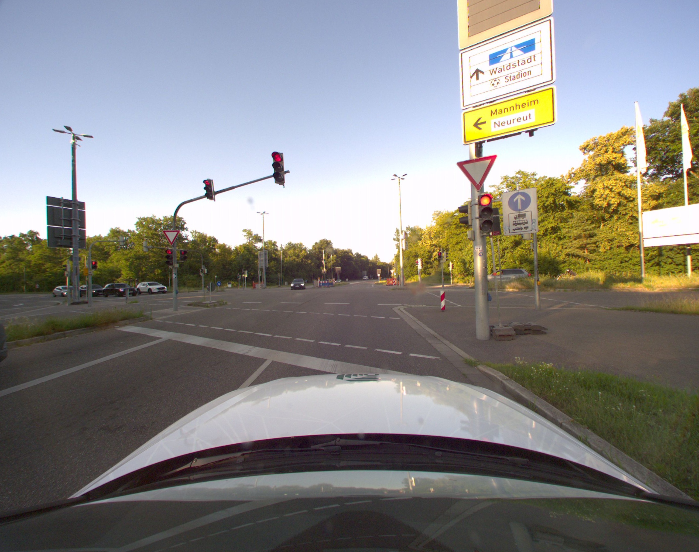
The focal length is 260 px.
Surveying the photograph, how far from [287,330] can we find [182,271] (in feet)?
231

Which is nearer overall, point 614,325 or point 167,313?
point 614,325

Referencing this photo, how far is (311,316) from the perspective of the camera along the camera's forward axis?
380 inches

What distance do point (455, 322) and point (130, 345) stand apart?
846 centimetres

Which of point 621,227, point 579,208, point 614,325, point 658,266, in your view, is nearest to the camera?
point 614,325

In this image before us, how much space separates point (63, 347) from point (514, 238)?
4398cm

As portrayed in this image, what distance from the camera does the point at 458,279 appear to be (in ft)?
147

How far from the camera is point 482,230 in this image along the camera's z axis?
5.69 metres

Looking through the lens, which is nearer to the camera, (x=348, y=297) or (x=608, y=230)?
(x=348, y=297)

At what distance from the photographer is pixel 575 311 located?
29.0 feet

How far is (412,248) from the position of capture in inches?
2646

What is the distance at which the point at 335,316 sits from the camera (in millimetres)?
9688

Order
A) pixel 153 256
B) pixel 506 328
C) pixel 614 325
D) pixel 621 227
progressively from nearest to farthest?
1. pixel 506 328
2. pixel 614 325
3. pixel 621 227
4. pixel 153 256

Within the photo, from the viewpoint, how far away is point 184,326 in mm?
8415

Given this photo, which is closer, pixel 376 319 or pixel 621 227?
pixel 376 319

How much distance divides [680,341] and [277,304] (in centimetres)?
1412

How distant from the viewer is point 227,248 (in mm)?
70159

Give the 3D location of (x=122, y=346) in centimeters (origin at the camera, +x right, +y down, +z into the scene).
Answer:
(-543, 166, 611)

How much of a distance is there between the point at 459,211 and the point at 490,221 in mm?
820

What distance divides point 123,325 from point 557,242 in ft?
151

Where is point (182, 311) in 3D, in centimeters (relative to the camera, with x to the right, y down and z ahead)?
(-832, 179, 1264)

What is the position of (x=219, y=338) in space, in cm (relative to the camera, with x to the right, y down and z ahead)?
(-343, 160, 667)

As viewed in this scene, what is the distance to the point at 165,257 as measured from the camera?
6713 cm
